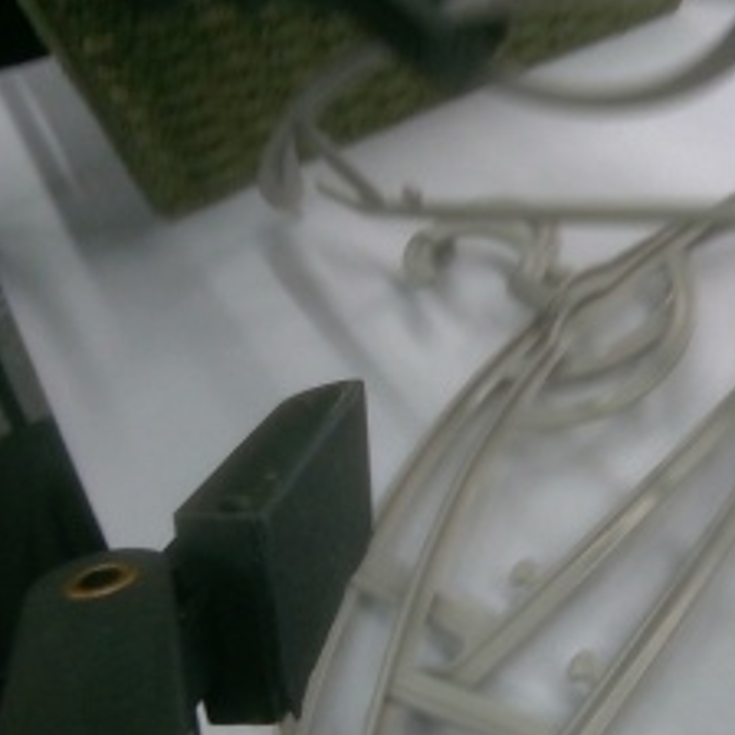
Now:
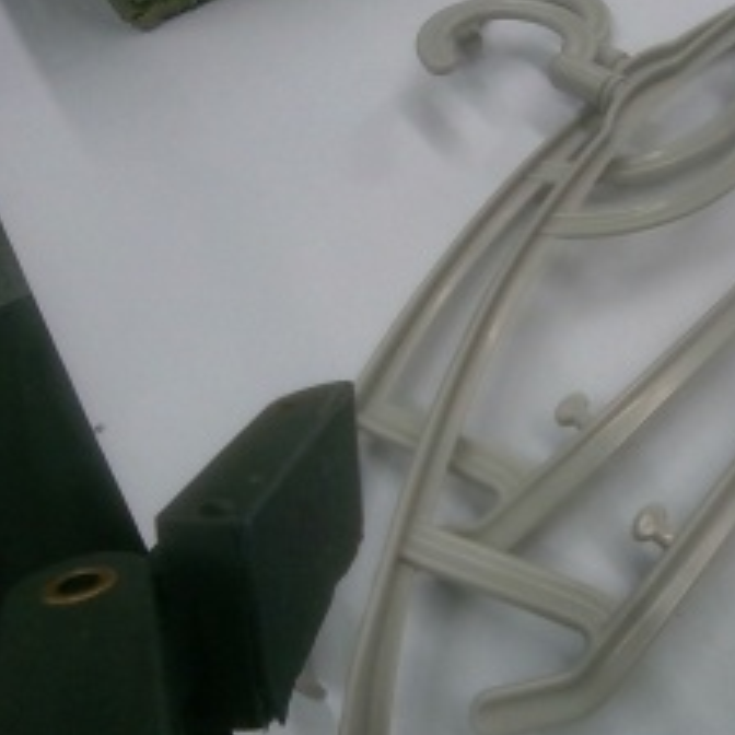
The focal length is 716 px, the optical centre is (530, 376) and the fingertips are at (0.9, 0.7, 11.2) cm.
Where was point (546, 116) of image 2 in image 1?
[506, 318]
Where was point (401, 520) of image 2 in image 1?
[391, 659]
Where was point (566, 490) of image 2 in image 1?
[518, 637]
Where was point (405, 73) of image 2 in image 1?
[391, 276]
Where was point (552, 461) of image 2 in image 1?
[510, 611]
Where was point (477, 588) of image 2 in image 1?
[445, 721]
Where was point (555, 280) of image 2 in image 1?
[512, 464]
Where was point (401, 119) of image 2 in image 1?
[387, 314]
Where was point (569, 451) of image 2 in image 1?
[524, 602]
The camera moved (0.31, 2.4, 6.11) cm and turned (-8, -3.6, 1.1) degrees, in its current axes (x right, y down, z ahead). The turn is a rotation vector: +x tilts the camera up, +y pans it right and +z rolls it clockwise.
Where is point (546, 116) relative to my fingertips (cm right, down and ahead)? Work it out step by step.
In image 1: (506, 318)
Lens distortion: small
With the camera's turn undone = (506, 318) rotated by (8, 3.6, -1.1) degrees = (549, 216)
Parallax in y = 216 - 116 = 100 px
Pixels from centre = 216 - 376 = -160 px
Depth = (focal length * move down - pixels from centre * move ahead) / parallax = (716 * 2.4 - (-160) * 6.11) / 100 = (1718.4 - (-977.6)) / 100 = 2696 / 100 = 27.0 cm
Right of the camera = (x - centre x) * depth / focal length = (546 - 530) * 27.0 / 716 = 0.6 cm
Down from the camera = (y - centre y) * depth / focal length = (116 - 376) * 27.0 / 716 = -9.8 cm
Offset = (right, down, depth) - fingertips = (0.6, -9.8, 27.0) - (0.9, 0.7, 11.2) = (-0.3, -10.5, 15.8) cm
Would the fingertips close on that exact spot? no
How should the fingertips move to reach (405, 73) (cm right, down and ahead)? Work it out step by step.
In image 1: (391, 276)
Lens distortion: small
With the camera's turn undone = (391, 276) rotated by (8, 3.6, -1.1) degrees = (431, 175)
Parallax in y = 175 - 73 = 102 px
Pixels from centre = 175 - 376 = -201 px
Depth = (focal length * move down - pixels from centre * move ahead) / parallax = (716 * 2.4 - (-201) * 6.11) / 102 = (1718.4 - (-1228.11)) / 102 = 2946.51 / 102 = 28.9 cm
Right of the camera = (x - centre x) * depth / focal length = (405 - 530) * 28.9 / 716 = -5.0 cm
Down from the camera = (y - centre y) * depth / focal length = (73 - 376) * 28.9 / 716 = -12.2 cm
Offset = (right, down, depth) - fingertips = (-5.0, -12.2, 28.9) - (0.9, 0.7, 11.2) = (-5.9, -12.9, 17.7) cm
Would the fingertips close on that exact spot? no
